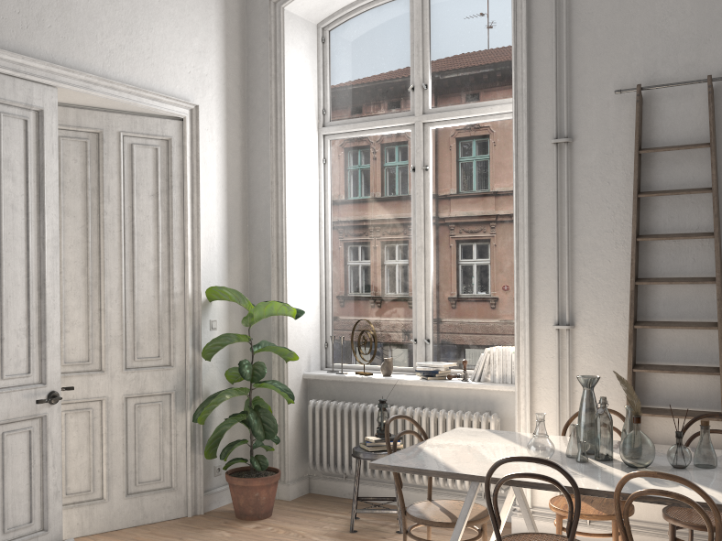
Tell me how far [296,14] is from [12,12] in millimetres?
2376

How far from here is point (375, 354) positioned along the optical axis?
19.9ft

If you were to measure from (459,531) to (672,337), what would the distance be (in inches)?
74.0

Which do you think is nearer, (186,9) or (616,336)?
(616,336)

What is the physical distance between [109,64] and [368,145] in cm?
210

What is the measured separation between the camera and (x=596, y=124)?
502 centimetres

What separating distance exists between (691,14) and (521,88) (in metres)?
1.05

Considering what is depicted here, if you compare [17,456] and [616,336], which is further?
[616,336]

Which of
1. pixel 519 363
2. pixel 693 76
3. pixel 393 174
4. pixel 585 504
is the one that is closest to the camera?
pixel 585 504

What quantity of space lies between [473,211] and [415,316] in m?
0.90

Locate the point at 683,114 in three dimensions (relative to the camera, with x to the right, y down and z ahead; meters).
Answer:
(1.87, -0.90, 4.78)

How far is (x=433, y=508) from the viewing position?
4260mm

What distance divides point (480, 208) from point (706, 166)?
1.66m

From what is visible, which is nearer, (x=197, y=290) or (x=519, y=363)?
(x=519, y=363)

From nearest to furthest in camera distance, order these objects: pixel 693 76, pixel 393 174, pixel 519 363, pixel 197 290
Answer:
1. pixel 693 76
2. pixel 519 363
3. pixel 197 290
4. pixel 393 174

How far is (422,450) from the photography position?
413 cm

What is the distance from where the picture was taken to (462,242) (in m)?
6.00

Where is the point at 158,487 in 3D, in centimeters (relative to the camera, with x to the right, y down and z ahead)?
(-140, 151, 558)

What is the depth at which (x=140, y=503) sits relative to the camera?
215 inches

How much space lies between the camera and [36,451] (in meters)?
4.62

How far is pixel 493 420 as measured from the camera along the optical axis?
17.8 ft

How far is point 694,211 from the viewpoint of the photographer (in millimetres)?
4741

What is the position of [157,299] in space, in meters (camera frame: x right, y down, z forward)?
(-1.41, 0.20, 5.60)
